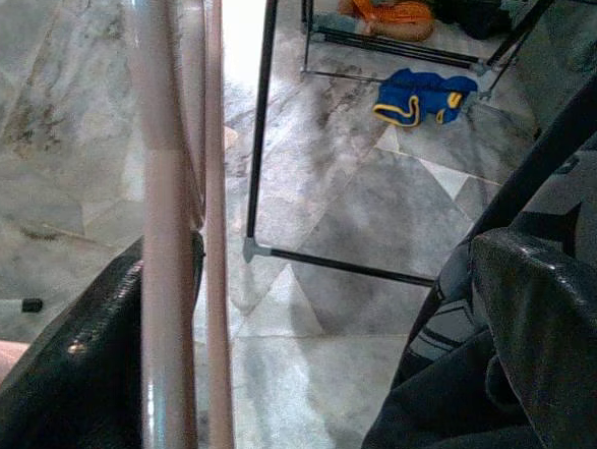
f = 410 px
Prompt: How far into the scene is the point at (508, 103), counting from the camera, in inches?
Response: 47 in

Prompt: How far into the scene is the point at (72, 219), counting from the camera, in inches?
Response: 35 in

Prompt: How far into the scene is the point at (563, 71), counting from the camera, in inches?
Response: 39 in

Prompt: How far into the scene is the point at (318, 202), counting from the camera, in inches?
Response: 37 in

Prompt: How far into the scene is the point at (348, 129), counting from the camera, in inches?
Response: 42 in

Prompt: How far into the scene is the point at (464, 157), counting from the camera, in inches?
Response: 42 in

